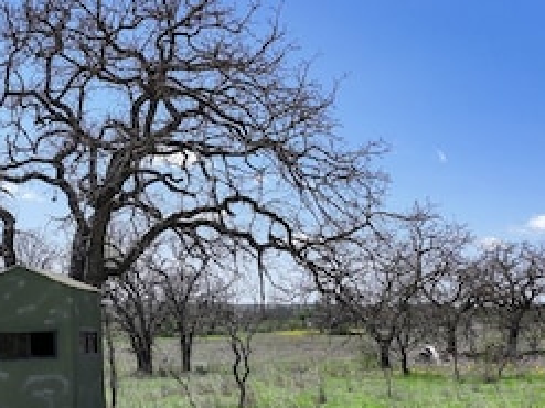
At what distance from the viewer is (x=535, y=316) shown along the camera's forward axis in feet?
151

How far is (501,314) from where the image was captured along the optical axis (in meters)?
42.1

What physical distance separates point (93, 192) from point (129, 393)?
10.4 meters

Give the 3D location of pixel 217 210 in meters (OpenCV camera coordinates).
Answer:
(-0.91, 0.11, 14.85)

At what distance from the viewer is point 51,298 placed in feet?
37.3

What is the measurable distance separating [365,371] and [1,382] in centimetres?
2238

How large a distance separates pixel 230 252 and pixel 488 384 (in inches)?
475

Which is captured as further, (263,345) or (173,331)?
(263,345)

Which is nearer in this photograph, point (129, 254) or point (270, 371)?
point (129, 254)

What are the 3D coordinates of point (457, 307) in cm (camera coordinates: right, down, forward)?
(763, 437, 3944)

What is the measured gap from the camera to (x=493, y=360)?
106ft

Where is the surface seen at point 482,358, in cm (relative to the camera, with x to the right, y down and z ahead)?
(768, 576, 3504)

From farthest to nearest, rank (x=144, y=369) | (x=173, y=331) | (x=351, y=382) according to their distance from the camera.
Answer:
(x=173, y=331), (x=144, y=369), (x=351, y=382)

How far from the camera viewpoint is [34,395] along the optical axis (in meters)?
11.2

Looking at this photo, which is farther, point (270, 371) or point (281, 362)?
point (281, 362)

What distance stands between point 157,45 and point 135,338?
1893cm

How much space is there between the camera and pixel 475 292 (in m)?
38.5

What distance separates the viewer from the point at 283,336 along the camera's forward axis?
6921 centimetres

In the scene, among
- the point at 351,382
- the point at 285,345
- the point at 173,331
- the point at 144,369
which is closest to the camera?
the point at 351,382

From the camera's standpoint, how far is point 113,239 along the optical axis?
20.5 meters

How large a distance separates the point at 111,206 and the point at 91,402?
3.99 m

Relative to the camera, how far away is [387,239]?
47.4ft

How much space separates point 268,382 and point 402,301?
5.02 metres
